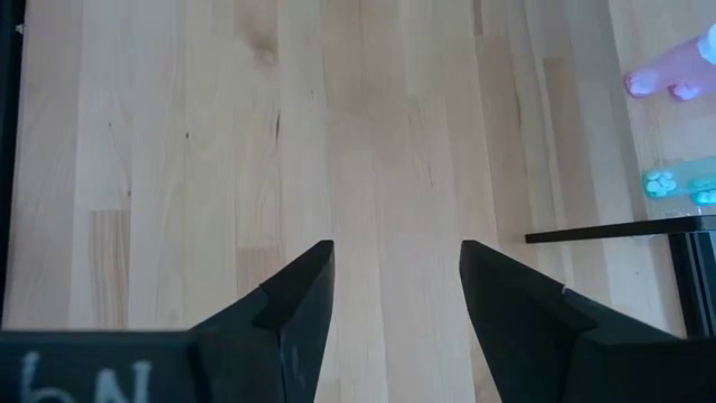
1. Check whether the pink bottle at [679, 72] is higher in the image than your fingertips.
yep
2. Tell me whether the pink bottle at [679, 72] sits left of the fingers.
nope
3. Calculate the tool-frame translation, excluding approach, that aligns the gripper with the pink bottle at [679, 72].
right 9.0 inches, up 2.0 inches
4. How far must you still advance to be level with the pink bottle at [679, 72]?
7.3 inches
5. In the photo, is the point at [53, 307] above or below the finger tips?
below
